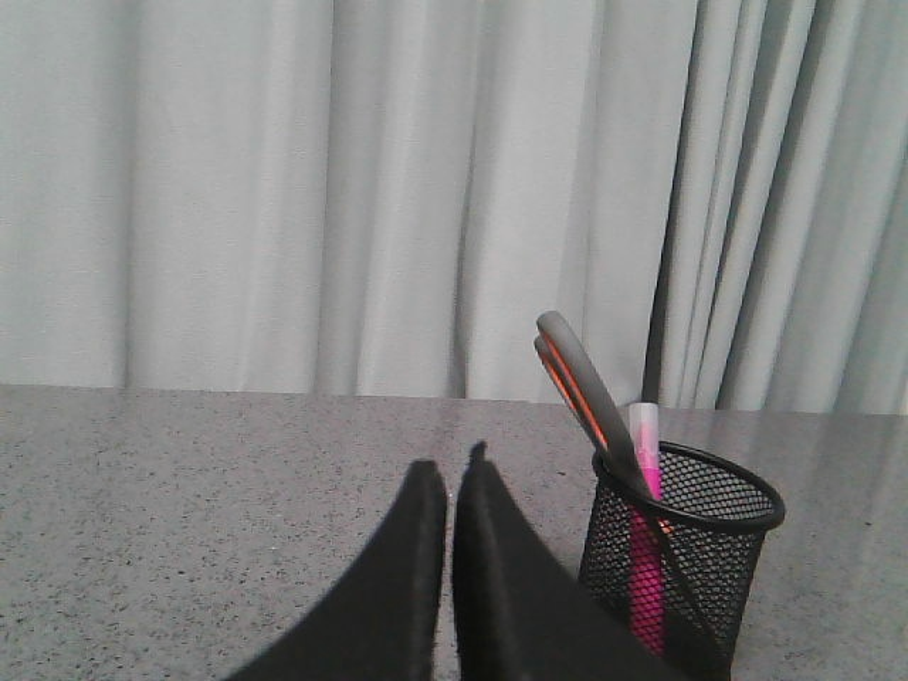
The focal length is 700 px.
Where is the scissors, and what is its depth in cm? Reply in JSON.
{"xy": [572, 372], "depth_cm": 30.9}
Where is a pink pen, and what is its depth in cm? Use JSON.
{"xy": [647, 610], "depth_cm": 31.7}
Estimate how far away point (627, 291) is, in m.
0.778
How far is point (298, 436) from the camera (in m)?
0.548
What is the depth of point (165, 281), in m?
0.601
